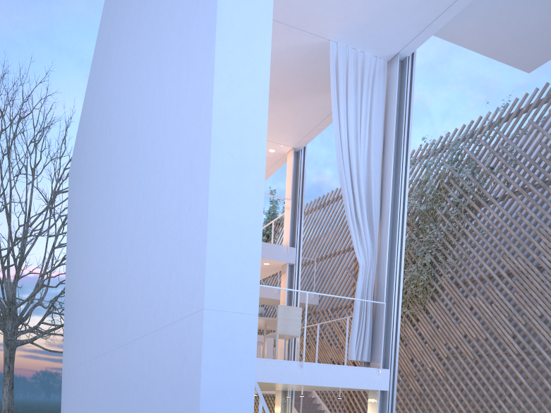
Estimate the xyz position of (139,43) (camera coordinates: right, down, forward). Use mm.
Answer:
(-743, -824, 3780)

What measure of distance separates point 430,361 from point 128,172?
3.99m

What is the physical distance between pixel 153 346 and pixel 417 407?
4.49 meters

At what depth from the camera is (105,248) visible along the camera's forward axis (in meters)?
4.58

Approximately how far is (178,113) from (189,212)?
52 centimetres

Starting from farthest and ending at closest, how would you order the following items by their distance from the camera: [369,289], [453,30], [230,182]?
[453,30], [369,289], [230,182]

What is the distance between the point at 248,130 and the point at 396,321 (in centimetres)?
273

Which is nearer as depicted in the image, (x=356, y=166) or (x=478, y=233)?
(x=356, y=166)

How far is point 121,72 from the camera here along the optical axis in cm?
443

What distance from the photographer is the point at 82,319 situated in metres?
6.03

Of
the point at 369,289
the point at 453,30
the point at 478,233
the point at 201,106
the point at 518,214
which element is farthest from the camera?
the point at 478,233

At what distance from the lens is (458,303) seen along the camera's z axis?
6.15 meters

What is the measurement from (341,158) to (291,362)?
5.18 ft

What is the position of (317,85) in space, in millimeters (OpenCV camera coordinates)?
(351, -927, 5510)

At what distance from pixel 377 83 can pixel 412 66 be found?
0.96ft

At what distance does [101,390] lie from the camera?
4.16 metres

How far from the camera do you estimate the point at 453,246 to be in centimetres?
653

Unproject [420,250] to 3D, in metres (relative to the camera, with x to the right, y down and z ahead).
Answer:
(1.62, 0.46, 6.74)

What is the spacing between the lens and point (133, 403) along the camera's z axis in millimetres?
2925

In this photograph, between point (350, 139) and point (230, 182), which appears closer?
point (230, 182)

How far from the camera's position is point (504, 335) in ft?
18.1

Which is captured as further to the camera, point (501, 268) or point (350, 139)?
point (501, 268)

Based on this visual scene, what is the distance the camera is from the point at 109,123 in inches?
192
